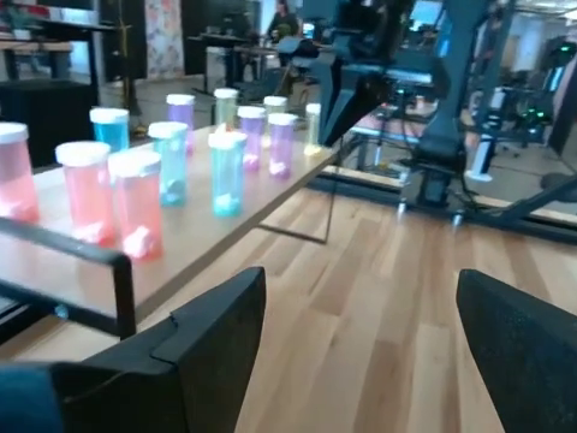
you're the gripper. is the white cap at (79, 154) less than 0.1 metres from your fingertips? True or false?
False

